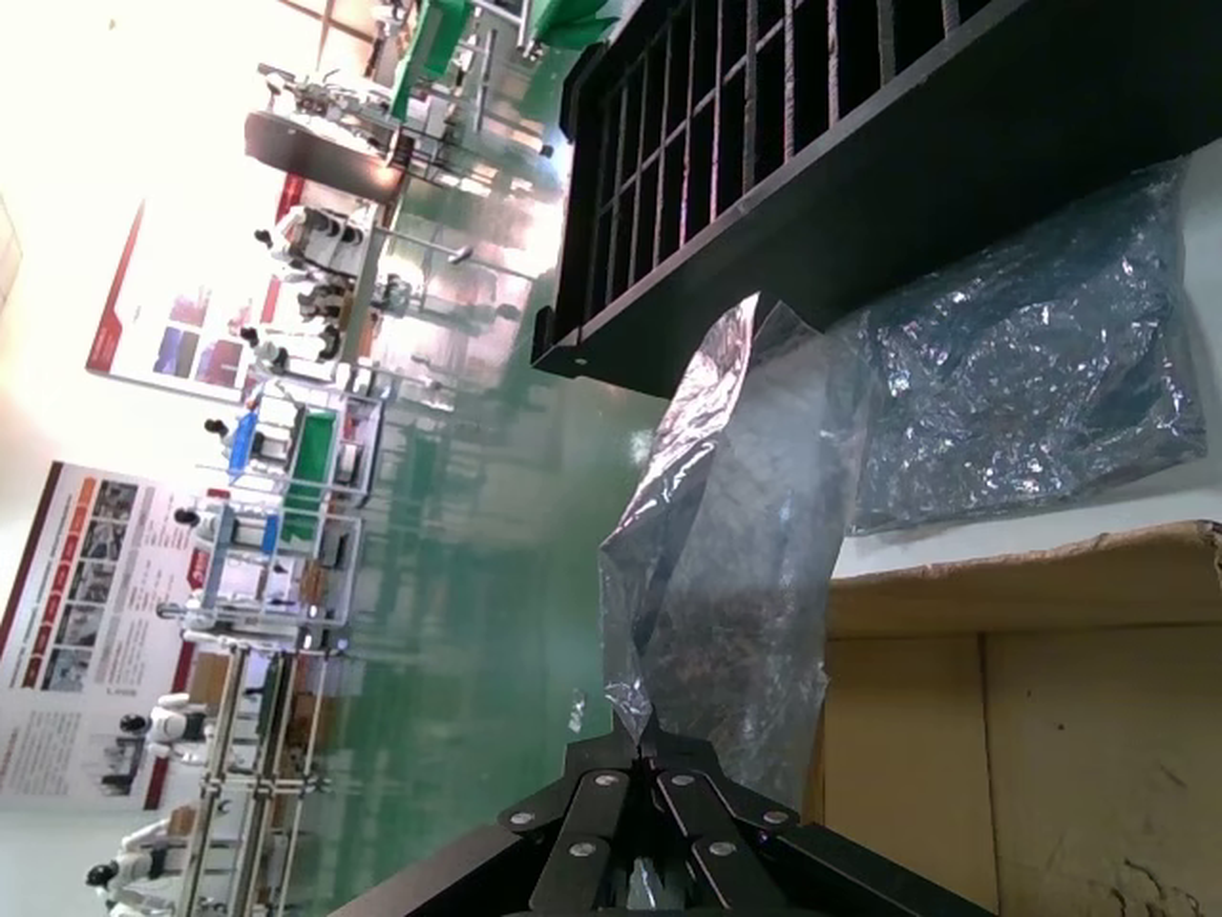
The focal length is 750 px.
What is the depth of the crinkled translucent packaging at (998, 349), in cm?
40.2
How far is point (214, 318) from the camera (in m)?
7.18
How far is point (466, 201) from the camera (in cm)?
579.3
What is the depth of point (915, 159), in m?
0.38
